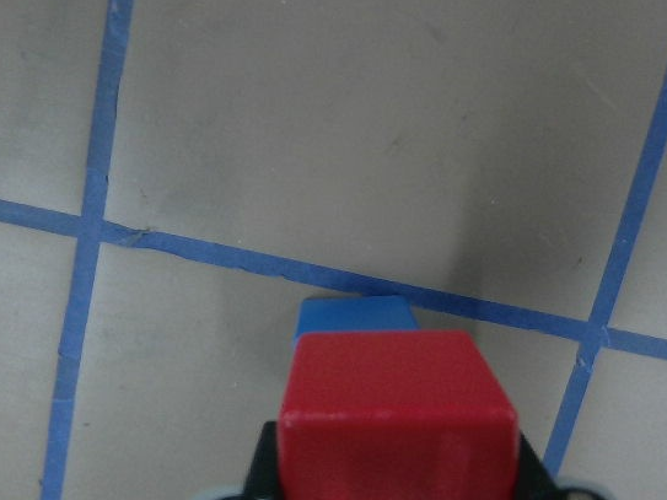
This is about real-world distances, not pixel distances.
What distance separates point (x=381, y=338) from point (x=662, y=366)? Around 18.6 centimetres
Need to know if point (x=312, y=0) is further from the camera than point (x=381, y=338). Yes
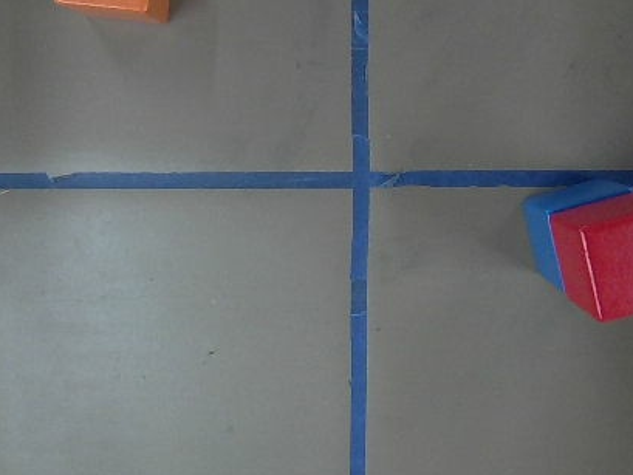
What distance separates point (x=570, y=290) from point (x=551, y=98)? Around 11.8 centimetres
